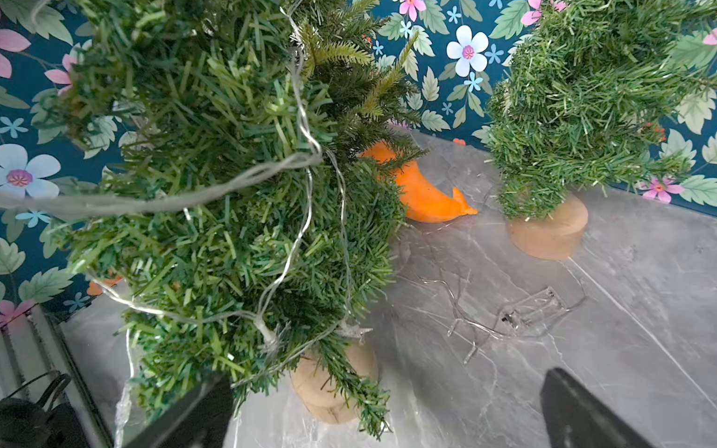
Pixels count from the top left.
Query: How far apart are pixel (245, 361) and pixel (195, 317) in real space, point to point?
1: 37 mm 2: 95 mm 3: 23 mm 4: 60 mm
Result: 1: 37 mm
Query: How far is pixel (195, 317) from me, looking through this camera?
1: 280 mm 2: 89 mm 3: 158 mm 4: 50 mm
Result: 3: 158 mm
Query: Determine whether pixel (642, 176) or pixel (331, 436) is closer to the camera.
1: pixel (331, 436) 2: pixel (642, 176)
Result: 2: pixel (642, 176)
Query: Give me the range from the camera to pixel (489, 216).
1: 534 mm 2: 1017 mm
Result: 1: 534 mm
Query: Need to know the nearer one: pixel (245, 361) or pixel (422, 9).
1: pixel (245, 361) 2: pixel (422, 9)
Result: 1: pixel (245, 361)
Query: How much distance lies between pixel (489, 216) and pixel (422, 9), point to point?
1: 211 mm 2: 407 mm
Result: 2: 407 mm
